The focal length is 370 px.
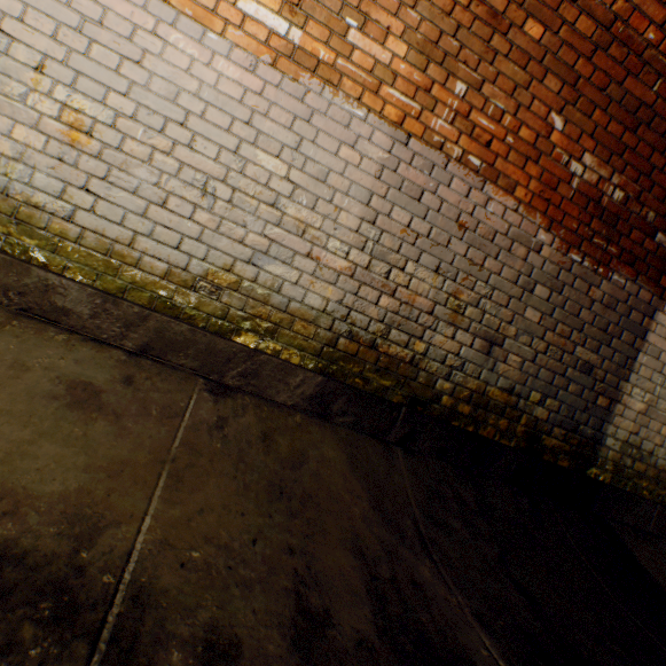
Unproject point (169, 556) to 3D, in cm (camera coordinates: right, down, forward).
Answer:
(-49, 67, 111)

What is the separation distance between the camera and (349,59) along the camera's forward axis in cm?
218

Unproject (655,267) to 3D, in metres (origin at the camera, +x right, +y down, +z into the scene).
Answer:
(2.60, -0.53, 3.04)

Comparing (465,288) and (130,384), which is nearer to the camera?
(130,384)

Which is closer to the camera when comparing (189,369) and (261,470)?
(261,470)

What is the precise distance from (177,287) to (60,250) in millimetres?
609

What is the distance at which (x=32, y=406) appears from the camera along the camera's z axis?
1.39m

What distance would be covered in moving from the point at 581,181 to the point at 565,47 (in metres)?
0.89

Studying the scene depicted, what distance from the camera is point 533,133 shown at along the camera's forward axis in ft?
8.45

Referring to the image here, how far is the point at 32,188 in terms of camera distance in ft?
5.98

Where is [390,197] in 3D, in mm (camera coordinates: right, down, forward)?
(369, -883, 2367)

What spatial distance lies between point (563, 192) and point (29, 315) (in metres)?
3.46

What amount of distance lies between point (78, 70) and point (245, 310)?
4.97 ft

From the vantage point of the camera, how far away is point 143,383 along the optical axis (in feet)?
5.74

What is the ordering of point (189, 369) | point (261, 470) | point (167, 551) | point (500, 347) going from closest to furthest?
point (167, 551) → point (261, 470) → point (189, 369) → point (500, 347)

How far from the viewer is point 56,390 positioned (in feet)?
4.93

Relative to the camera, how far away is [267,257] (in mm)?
2191

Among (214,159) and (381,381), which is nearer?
(214,159)

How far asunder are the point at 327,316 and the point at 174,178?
3.91ft

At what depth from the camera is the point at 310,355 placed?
2325 mm

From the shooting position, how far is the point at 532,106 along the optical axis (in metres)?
2.53

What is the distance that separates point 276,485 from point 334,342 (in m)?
0.98

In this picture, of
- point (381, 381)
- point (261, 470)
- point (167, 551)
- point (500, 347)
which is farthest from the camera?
point (500, 347)
